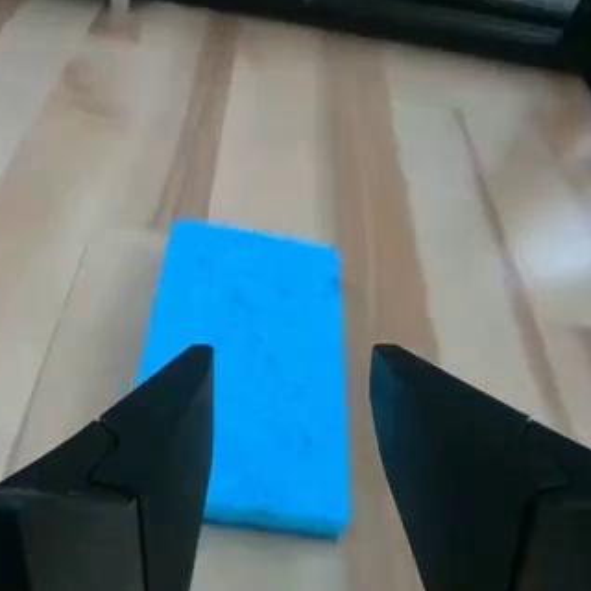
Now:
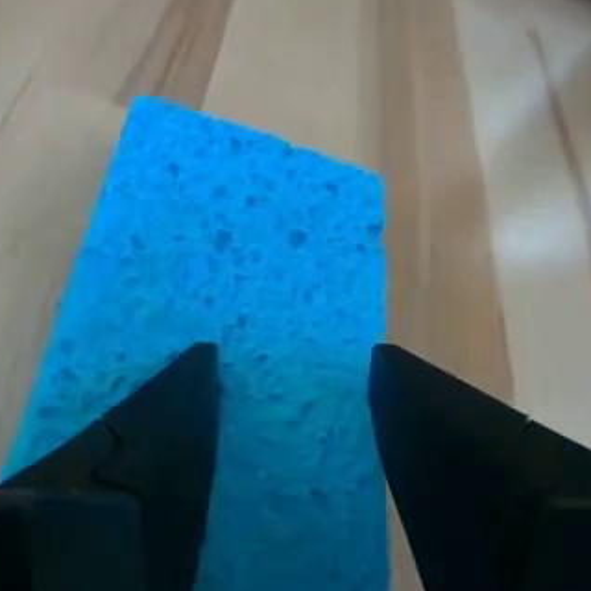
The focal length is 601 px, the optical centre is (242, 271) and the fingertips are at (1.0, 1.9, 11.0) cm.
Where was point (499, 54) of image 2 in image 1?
[431, 135]
